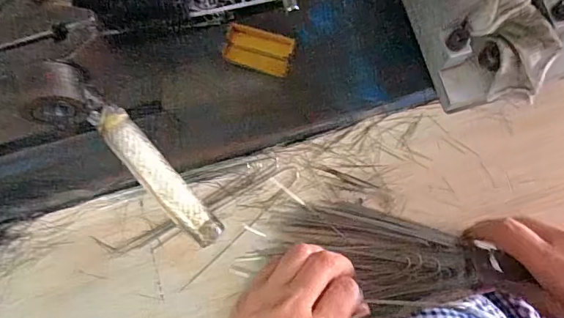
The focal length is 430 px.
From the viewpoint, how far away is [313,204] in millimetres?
353

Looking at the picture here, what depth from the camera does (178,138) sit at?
1.198ft

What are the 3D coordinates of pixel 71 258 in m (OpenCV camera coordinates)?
(-0.177, 0.084, 0.361)

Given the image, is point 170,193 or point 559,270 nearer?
point 170,193

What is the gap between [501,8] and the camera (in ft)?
0.826

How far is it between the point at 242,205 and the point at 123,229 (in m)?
0.102

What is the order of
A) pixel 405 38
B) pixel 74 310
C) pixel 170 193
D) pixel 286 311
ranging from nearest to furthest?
pixel 170 193, pixel 286 311, pixel 405 38, pixel 74 310

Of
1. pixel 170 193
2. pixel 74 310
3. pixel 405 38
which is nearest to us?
pixel 170 193

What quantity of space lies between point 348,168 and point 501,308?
183 mm

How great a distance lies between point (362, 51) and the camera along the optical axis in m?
0.334

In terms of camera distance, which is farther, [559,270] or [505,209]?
[505,209]

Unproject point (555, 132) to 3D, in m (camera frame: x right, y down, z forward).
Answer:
(0.232, -0.023, 0.364)

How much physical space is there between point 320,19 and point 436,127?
135 millimetres

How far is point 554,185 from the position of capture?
355 mm

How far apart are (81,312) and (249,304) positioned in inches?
6.23

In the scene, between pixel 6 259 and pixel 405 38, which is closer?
pixel 405 38

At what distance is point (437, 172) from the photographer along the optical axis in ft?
1.189

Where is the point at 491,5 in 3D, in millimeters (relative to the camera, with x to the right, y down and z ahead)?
(123, -90, 252)

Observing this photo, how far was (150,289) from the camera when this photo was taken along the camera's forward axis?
1.157 feet

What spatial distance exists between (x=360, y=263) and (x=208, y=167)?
0.151 metres

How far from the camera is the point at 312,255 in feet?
0.965

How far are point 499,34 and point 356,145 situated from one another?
0.137 metres

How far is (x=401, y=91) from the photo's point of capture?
12.94 inches
